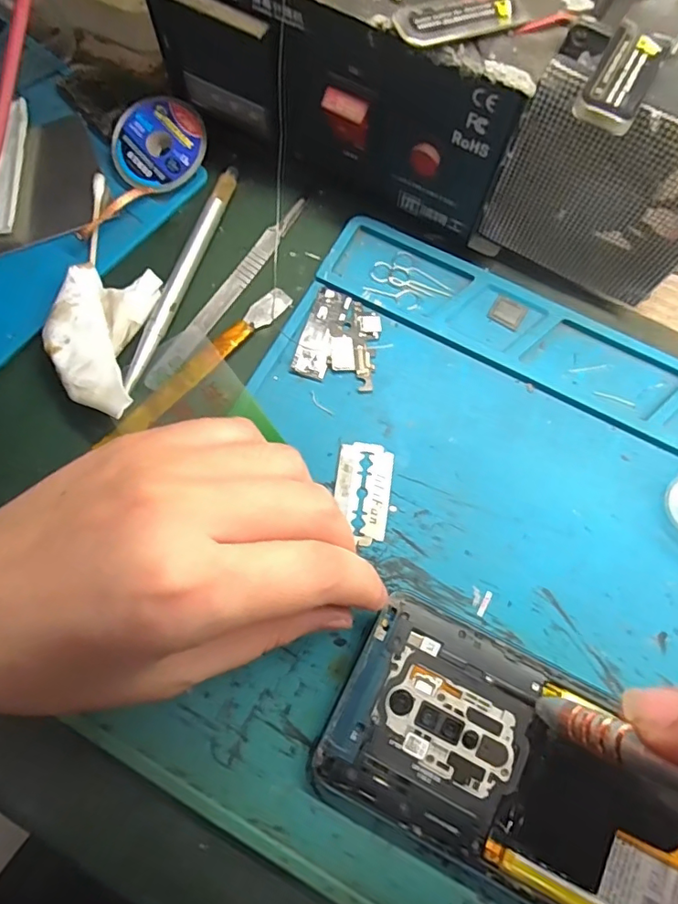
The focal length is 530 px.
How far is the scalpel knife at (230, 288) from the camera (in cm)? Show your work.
Edge pixels: (306, 202), (143, 384)
Actual size across the view ≈ 11.2 cm
Size in the image = √((306 - 143)² + (384 - 202)²) = 244 px
Depth = focal length × actual size / size in the image = 530 × 11.2 / 244 = 24.3 cm
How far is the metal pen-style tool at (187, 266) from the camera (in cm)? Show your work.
Edge pixels: (233, 168), (126, 391)
Actual size across the view ≈ 11.3 cm
Size in the image = √((233 - 126)² + (391 - 168)²) = 247 px
Depth = focal length × actual size / size in the image = 530 × 11.3 / 247 = 24.2 cm
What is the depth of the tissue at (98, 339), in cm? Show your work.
Edge pixels: (150, 269), (111, 417)
Actual size across the view ≈ 6.5 cm
Size in the image = √((150 - 111)² + (417 - 269)²) = 153 px
Depth = focal length × actual size / size in the image = 530 × 6.5 / 153 = 22.5 cm
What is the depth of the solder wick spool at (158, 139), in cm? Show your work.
Edge pixels: (158, 96), (158, 194)
Actual size across the view ≈ 4.7 cm
Size in the image = 194 - 96 = 98 px
Depth = focal length × actual size / size in the image = 530 × 4.7 / 98 = 25.4 cm
